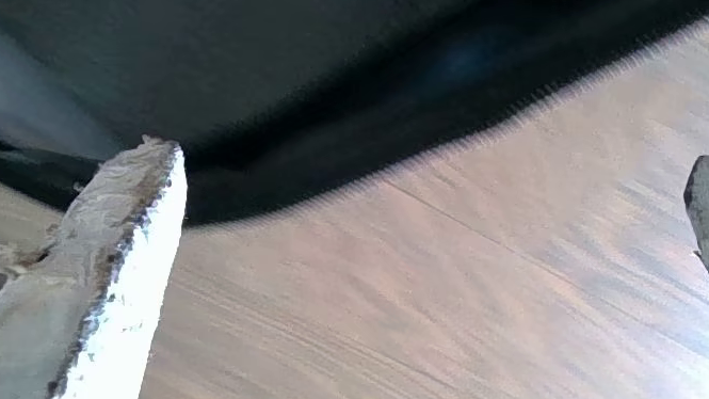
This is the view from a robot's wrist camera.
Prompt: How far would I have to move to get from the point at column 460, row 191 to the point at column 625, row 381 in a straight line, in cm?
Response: Roughly 18.4 cm.

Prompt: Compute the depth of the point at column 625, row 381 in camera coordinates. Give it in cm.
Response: Roughly 43.2 cm.

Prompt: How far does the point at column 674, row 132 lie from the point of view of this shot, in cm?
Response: Roughly 31.7 cm.

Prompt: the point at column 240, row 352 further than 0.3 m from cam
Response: Yes.

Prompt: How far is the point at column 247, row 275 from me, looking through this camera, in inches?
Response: Roughly 16.9 in.

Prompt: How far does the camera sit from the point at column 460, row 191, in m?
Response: Roughly 0.360 m.

